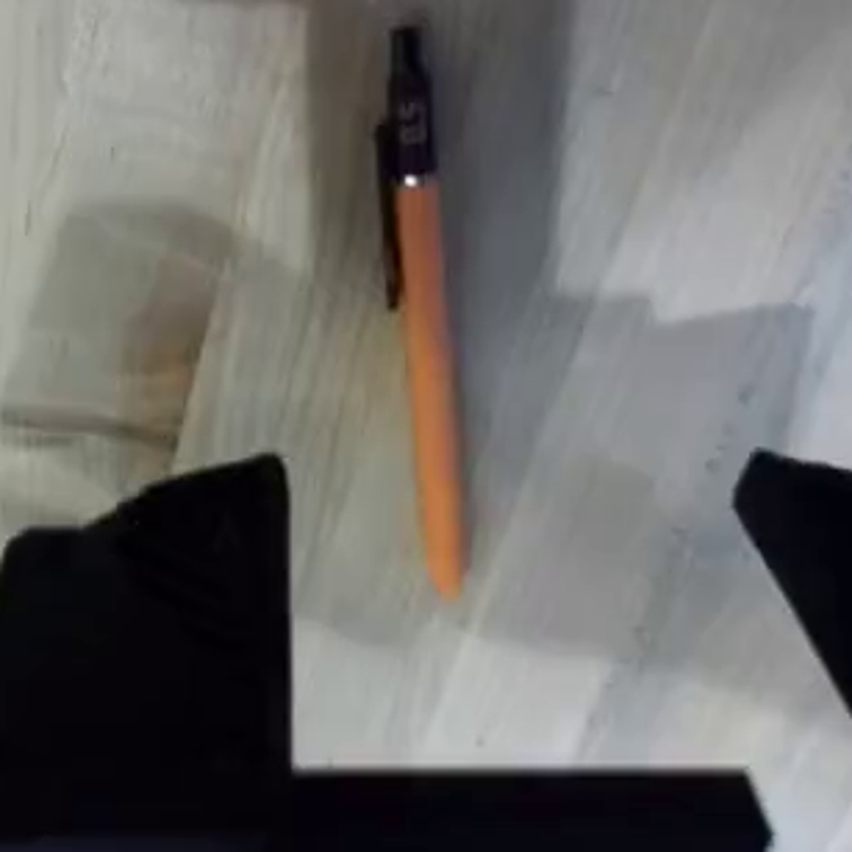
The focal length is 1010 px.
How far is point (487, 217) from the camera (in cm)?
24.4
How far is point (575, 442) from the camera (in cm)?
26.6
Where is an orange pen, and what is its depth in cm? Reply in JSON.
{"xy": [401, 137], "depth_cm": 22.7}
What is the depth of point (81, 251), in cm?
24.5
